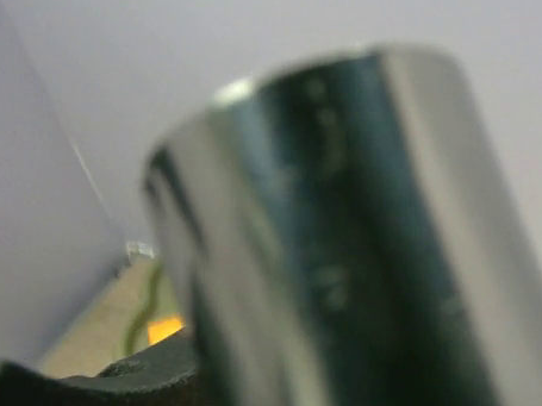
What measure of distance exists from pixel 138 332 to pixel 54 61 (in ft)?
1.327

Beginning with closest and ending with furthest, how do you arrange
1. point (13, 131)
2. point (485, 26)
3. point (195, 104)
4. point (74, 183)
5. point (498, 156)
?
1. point (485, 26)
2. point (498, 156)
3. point (195, 104)
4. point (13, 131)
5. point (74, 183)

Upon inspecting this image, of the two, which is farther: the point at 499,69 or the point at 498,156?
the point at 498,156

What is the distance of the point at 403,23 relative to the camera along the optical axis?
0.528m

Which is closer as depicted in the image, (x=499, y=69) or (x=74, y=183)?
(x=499, y=69)

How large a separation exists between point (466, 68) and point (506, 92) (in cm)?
5.0

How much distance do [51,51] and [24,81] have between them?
0.191ft

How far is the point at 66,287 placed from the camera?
2.921 ft

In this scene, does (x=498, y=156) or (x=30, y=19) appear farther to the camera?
(x=30, y=19)

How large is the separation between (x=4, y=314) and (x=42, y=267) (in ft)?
0.274

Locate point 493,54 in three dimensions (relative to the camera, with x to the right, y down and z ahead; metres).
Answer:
(0.225, -0.152, 0.498)

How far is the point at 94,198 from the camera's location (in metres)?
0.925

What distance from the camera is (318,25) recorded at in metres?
0.575

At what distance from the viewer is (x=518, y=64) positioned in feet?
1.616

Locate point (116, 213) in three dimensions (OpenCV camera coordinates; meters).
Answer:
(-0.259, 0.019, 0.949)

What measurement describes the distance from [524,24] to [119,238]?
0.761 m

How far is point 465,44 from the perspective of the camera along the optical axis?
0.508m

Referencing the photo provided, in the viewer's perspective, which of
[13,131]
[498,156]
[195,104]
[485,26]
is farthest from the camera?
[13,131]

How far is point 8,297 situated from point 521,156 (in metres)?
0.724

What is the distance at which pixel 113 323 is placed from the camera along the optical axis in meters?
0.837

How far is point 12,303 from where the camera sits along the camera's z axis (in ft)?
2.673

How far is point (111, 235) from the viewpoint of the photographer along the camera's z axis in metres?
0.964

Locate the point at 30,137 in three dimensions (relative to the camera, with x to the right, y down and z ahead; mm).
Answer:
(-336, -93, 811)
